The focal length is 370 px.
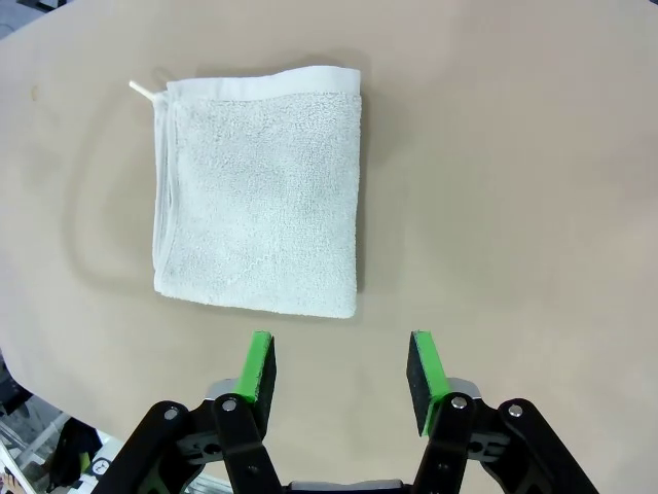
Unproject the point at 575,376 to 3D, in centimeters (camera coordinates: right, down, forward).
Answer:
(23.0, 11.4, 28.5)

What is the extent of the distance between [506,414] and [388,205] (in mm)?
204

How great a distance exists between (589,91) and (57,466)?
7.345ft

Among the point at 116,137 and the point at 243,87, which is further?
the point at 116,137

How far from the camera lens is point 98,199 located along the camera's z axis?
1.093ft

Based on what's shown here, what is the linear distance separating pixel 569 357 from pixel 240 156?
334 millimetres

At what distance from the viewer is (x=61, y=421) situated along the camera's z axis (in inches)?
57.07

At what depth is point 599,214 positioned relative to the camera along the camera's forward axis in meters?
0.242

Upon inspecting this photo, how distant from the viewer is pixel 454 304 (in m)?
0.289

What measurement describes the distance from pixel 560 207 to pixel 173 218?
1.054 ft

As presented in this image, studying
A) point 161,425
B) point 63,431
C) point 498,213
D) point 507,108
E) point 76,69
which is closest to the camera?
point 161,425

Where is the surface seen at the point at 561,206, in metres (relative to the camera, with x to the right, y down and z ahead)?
(0.179, -0.037, 0.248)

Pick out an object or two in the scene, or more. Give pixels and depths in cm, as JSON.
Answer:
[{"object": "folded cream-white towel", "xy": [262, 189], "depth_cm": 28.2}]

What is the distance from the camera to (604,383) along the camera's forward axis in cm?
28.0

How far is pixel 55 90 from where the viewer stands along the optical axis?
1.010ft

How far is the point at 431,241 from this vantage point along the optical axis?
279 mm

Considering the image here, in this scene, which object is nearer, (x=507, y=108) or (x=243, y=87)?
(x=507, y=108)

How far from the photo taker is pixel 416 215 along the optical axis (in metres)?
0.275
